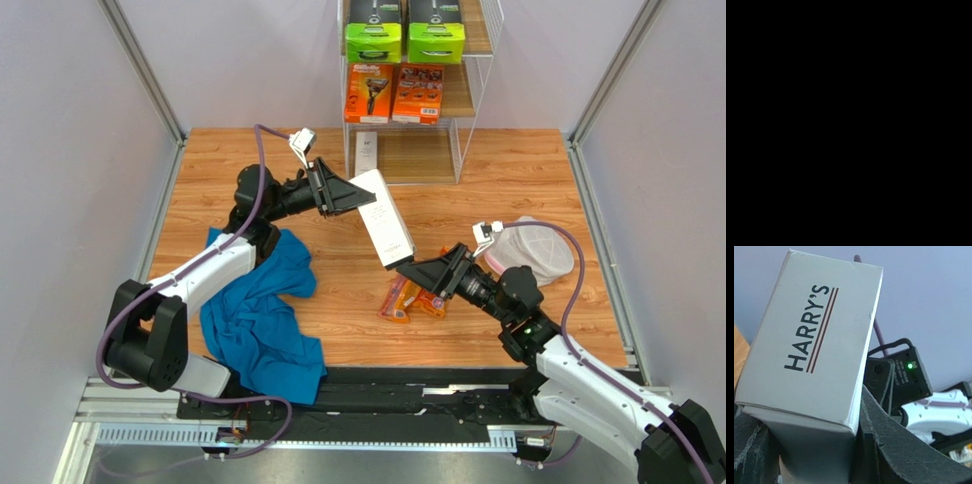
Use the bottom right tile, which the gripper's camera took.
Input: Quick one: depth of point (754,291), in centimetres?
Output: 77.4 centimetres.
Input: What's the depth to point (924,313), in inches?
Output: 32.4 inches.
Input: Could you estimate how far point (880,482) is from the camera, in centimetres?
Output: 7.4 centimetres.
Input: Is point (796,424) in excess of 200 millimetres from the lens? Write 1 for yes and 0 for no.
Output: 0
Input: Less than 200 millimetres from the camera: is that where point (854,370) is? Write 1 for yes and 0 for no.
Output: 1
